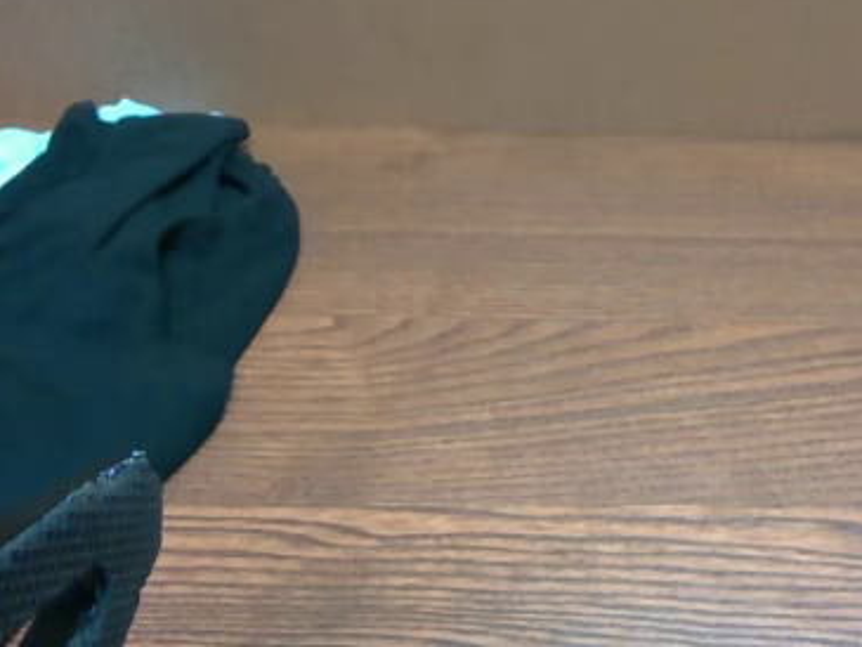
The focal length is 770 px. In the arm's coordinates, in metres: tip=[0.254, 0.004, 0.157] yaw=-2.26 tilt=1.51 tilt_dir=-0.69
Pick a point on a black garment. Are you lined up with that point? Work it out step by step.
Black garment: at (36, 355)
Going straight down, the gripper lands: below the image
Gap right in the image ≈ -0.204 m
Gap up in the image ≈ 0.187 m
Image right, in the arm's axes = (cos(yaw), sin(yaw)) = (cos(-2.26), sin(-2.26)) = (-0.636, -0.772)
Image up, in the arm's axes = (-sin(yaw), cos(yaw)) = (0.772, -0.636)
Move = gap right × image right + gap up × image up = -0.204 × (-0.636, -0.772) + 0.187 × (0.772, -0.636) = (0.274, 0.039) m
New position = tip + move = (0.254, 0.004) + (0.274, 0.039) = (0.528, 0.043) m
Length of the move = √(0.274² + 0.039²) = 0.277 m
Lined up (within 0.02 m)? 0.277 ≥ 0.02, so no
